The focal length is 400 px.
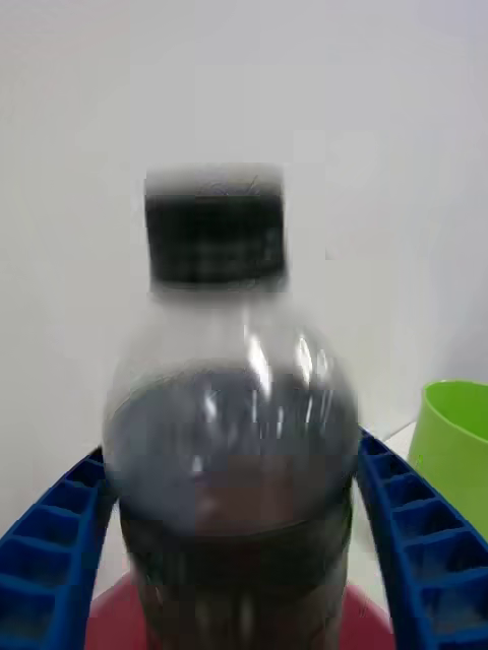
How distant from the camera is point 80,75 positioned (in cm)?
23.3

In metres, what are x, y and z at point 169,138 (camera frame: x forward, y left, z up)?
(0.278, 0.051, 0.132)

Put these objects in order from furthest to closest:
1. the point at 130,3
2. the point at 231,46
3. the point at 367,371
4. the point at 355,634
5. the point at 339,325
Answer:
1. the point at 367,371
2. the point at 339,325
3. the point at 231,46
4. the point at 130,3
5. the point at 355,634

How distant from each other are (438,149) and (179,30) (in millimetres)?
374

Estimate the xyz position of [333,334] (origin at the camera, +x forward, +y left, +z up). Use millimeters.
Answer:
(481, -110, -9)

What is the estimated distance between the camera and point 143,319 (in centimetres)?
31.0

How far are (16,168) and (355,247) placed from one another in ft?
1.124

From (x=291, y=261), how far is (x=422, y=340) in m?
0.352

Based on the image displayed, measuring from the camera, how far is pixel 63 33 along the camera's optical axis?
222 millimetres

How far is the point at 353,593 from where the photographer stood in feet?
0.681

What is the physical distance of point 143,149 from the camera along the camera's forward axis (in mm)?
269

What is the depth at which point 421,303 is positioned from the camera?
0.596m

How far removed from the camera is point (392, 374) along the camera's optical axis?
612mm

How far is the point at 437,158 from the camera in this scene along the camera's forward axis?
0.503 meters

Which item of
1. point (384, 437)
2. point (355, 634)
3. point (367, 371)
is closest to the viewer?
point (355, 634)

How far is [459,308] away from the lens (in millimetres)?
686

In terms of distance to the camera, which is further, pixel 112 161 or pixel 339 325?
pixel 339 325

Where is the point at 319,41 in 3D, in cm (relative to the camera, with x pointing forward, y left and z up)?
(33.6, -6.5, 24.3)

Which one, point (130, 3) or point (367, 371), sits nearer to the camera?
point (130, 3)

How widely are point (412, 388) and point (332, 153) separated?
17.53 inches

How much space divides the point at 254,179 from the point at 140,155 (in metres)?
0.104

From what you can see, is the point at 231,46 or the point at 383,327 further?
the point at 383,327

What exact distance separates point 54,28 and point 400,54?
0.340m
